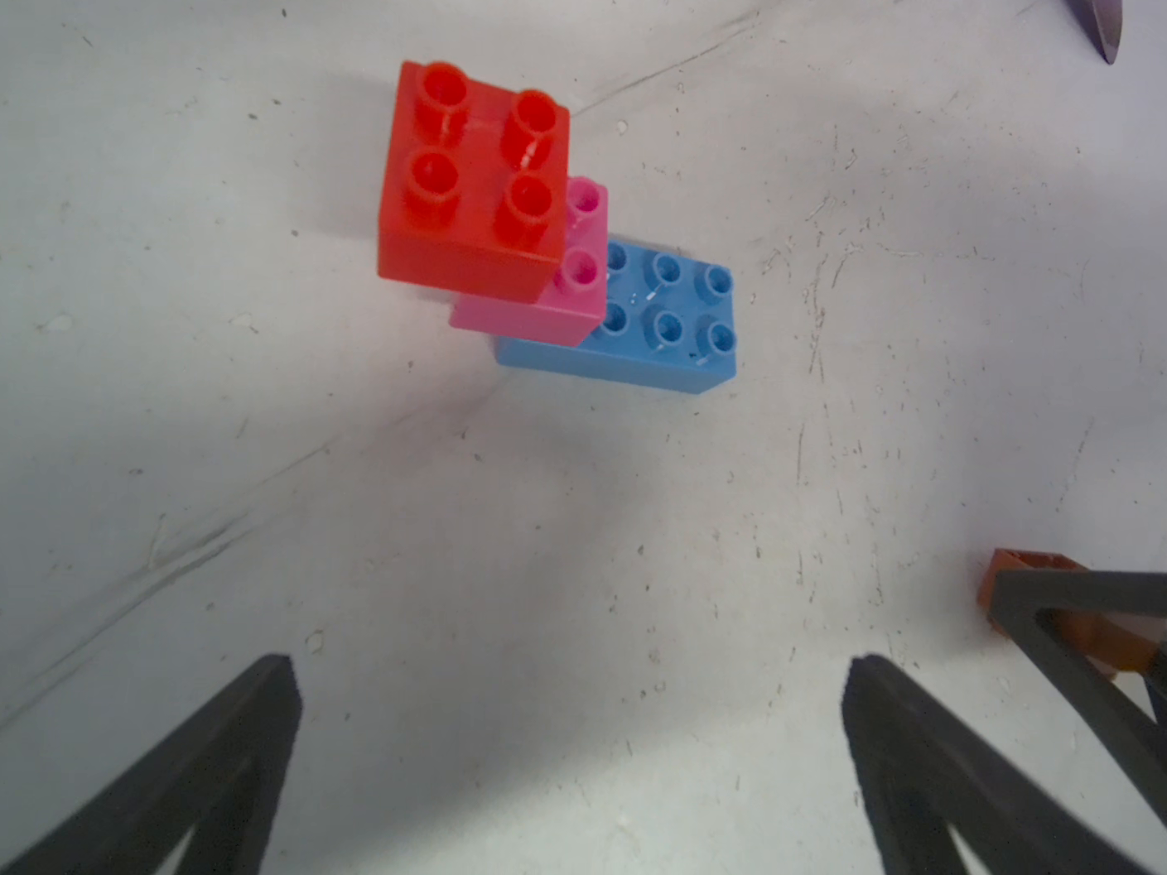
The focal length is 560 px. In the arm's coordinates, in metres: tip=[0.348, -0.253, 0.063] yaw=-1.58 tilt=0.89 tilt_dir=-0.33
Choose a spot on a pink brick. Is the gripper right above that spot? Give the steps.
Pink brick: pixel (566, 311)
Where the gripper would land: (514, 663)
Error right in the picture ≈ -0.002 m
Error up in the picture ≈ 0.067 m
Picture right, in the arm's axes = (cos(yaw), sin(yaw)) = (cos(-1.58), sin(-1.58)) = (-0.009, -1.000)
Picture up, in the arm's axes = (-sin(yaw), cos(yaw)) = (1.000, -0.009)
Move = error right · picture right + error up · picture up = -0.002 · (-0.009, -1.000) + 0.067 · (1.000, -0.009) = (0.067, 0.001) m
Target = tip + move = (0.348, -0.253) + (0.067, 0.001) = (0.415, -0.252) m
Distance to move = √(0.067² + 0.001²) = 0.067 m
Lined up (within 0.02 m)? 0.067 ≥ 0.02, so no
